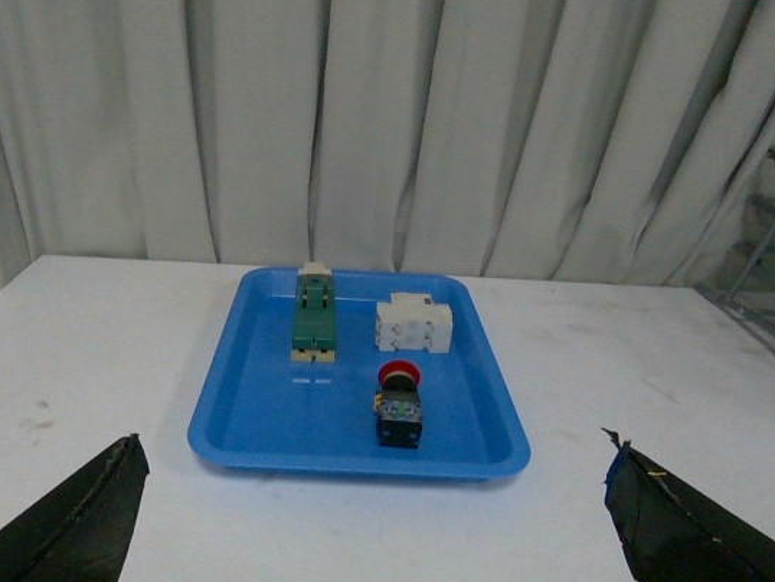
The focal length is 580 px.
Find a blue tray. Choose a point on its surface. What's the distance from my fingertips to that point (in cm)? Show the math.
Where the fingertips would meet: pixel (368, 442), depth ≈ 10.2 cm
Blue tray: pixel (271, 412), depth ≈ 50.3 cm
Ahead = object depth - fingertip depth = 50.3 - 10.2 = 40.1 cm
Right of the fingertips ≈ -4.9 cm
Down from the fingertips ≈ 5.8 cm
Distance = √(ahead² + right² + down²) = √(40.1² + (-4.9)² + 5.8²) = 40.8 cm
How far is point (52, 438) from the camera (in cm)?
47.0
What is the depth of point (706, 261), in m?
0.721
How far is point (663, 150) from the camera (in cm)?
62.6
